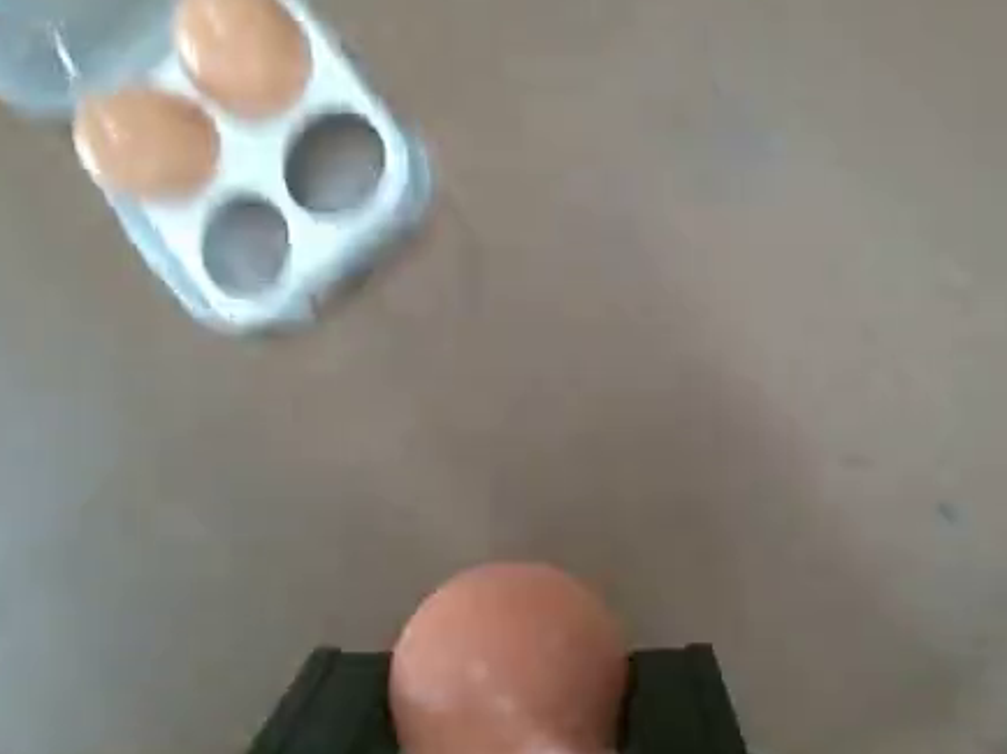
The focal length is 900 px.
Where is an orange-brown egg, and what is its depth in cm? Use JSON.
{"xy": [149, 142], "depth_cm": 30.8}
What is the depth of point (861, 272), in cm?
31.8
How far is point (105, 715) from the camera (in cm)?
39.0
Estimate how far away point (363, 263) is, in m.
0.35
